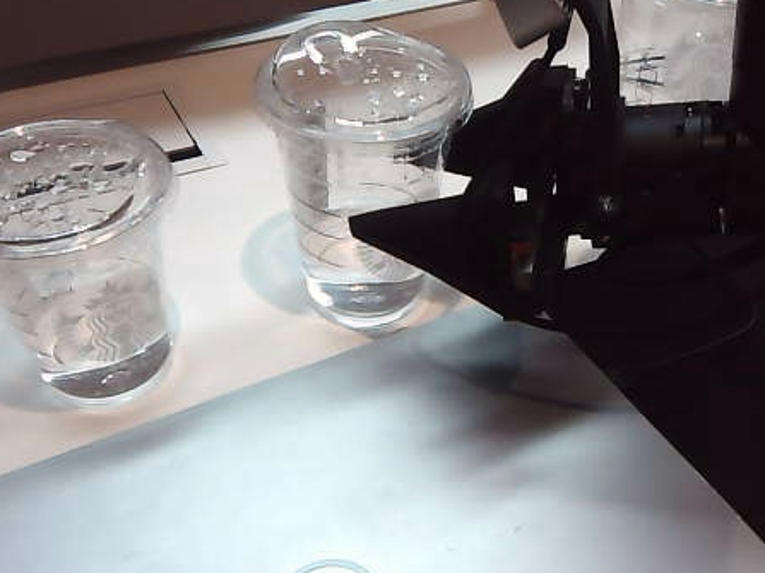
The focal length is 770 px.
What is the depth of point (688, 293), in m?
0.428
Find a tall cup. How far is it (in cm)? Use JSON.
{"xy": [363, 101], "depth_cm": 32.5}
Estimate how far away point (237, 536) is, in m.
0.302
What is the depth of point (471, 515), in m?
0.310
